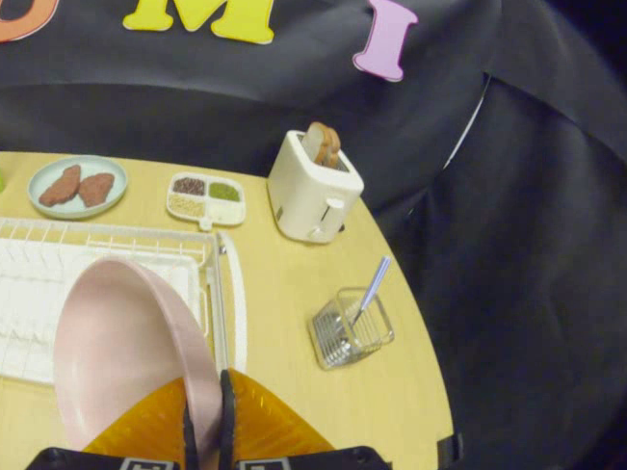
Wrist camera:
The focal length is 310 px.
1. The boxy toaster @ (x=310, y=188) is how far from the camera (meters)?
0.544 meters.
2. The pale pink round plate @ (x=112, y=352) is how far from the camera (meters)?
0.179 meters.
3. Point (x=417, y=372) is how far from the camera (meters)?
0.512 meters.
4. Point (x=290, y=343) is how far from the camera (meters)?
0.453 meters.
